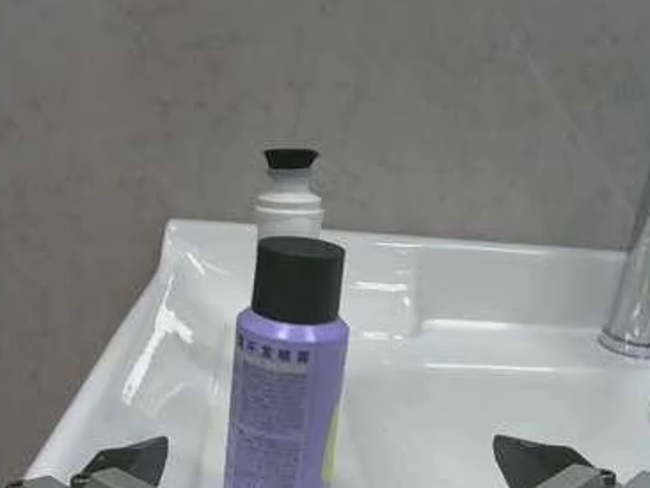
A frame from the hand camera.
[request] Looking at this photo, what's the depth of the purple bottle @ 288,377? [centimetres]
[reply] 25.1 centimeters.
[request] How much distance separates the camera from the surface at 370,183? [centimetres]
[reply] 60.6 centimeters.
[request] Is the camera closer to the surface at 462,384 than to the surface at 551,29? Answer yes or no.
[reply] Yes.
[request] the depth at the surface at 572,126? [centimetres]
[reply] 61.3 centimeters.
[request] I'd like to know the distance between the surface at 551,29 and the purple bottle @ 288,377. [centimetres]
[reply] 45.8 centimeters.
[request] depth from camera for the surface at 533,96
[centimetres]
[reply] 60.5 centimeters.
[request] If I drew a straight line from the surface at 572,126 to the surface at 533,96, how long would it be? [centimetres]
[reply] 4.4 centimeters.
